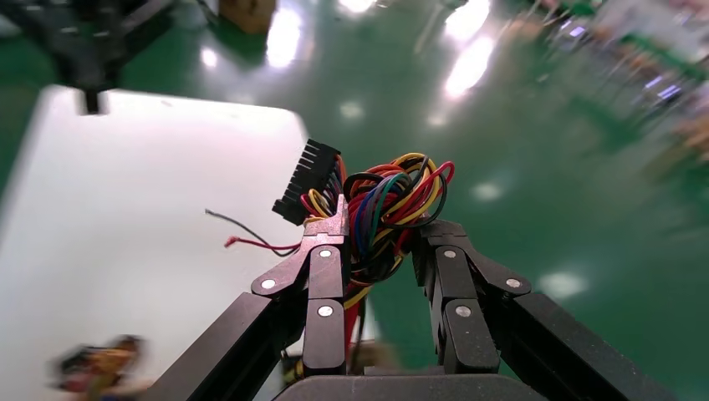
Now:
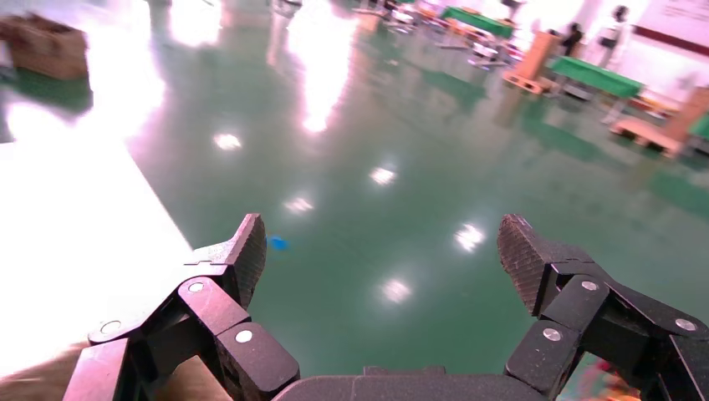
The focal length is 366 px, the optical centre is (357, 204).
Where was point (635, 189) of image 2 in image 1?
out of view
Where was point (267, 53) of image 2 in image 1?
[417, 39]
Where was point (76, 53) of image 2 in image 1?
[266, 12]
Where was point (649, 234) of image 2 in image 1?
out of view
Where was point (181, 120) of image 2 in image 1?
[332, 91]
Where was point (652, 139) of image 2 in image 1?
out of view
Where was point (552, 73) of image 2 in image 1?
out of view
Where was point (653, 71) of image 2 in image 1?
out of view
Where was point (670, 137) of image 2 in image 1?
out of view
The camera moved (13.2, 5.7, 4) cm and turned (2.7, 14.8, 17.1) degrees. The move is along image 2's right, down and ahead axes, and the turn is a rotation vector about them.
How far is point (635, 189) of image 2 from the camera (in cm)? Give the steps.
In image 1: out of view, so can't triangulate
Depth by eye ≈ 373.3 cm
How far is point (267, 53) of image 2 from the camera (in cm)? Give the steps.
In image 1: (417, 39)
Lens distortion: small
Corrected for the turn = (417, 39) rotated by (-2.7, -14.8, -17.1) degrees = (275, 62)
Parallax in y = 62 − 53 = 9 px, too small to triangulate
Depth by eye ≈ 384.8 cm
